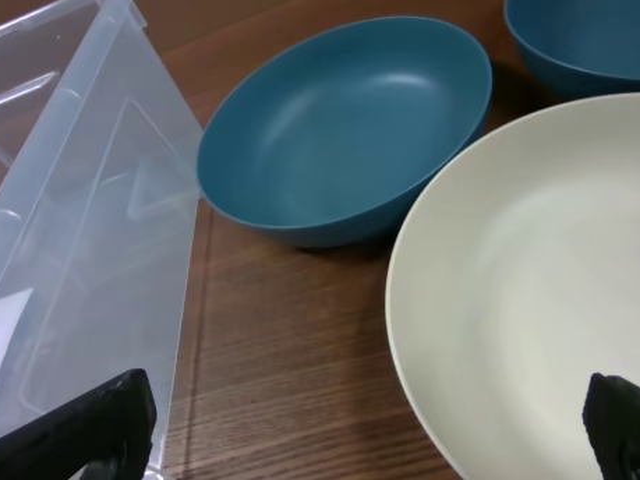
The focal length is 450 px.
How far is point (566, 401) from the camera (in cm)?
19.2
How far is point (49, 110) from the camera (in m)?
0.204
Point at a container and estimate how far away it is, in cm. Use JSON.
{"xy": [70, 131], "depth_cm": 20.5}
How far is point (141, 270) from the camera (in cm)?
25.1
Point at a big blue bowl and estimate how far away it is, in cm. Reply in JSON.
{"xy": [336, 130], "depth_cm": 34.9}
